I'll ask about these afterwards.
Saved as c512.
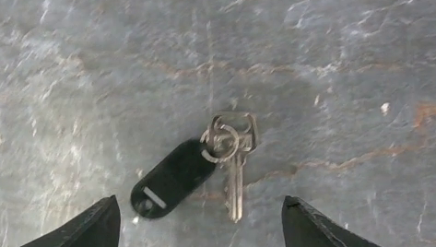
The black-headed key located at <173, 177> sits 19.1 cm from the camera.
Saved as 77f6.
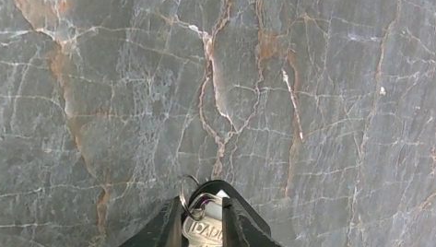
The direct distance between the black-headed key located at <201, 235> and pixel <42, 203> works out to 6.1 cm.
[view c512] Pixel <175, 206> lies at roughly 19.1 cm from the camera.
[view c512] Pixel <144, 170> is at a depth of 19.5 cm.
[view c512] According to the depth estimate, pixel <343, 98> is 19.5 cm from the camera.
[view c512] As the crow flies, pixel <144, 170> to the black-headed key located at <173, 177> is 1.6 cm.
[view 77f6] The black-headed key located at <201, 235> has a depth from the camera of 15.5 cm.
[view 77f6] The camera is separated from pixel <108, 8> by 12.9 cm.
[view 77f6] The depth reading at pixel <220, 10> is 15.0 cm.
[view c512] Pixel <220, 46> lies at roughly 19.4 cm from the camera.
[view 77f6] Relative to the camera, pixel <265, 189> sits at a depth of 17.4 cm.
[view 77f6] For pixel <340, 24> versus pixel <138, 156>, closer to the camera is pixel <138, 156>.
